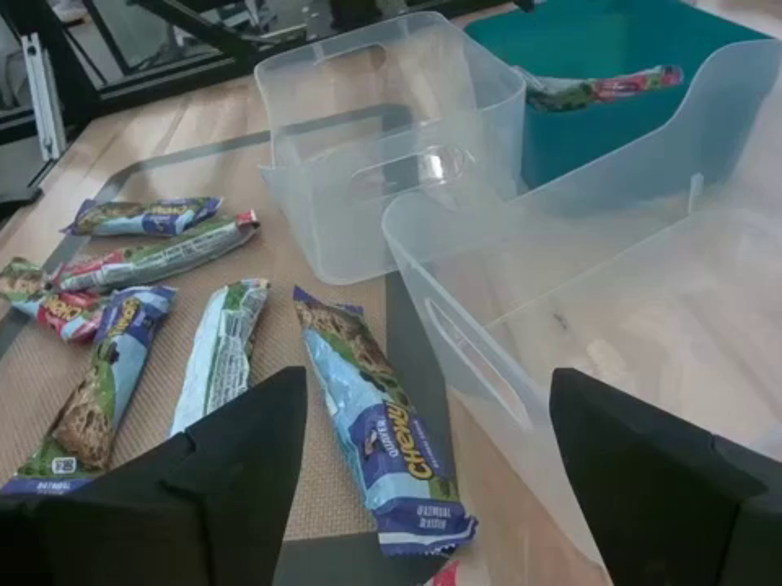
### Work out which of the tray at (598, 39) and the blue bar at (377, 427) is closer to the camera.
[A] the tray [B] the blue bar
[B]

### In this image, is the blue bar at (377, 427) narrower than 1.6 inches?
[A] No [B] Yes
[B]

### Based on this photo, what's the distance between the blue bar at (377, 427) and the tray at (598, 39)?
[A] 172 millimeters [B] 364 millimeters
[B]

